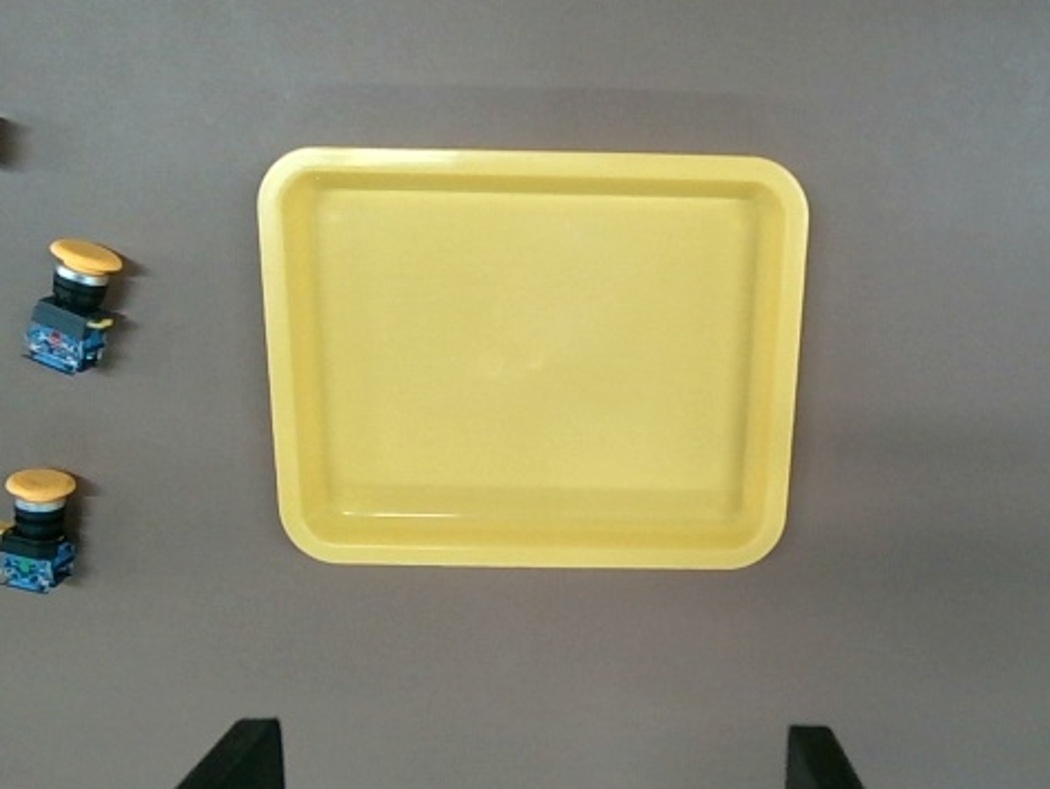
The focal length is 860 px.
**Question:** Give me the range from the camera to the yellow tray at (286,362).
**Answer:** 53.6 cm

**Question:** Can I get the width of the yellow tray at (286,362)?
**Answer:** 33.4 cm

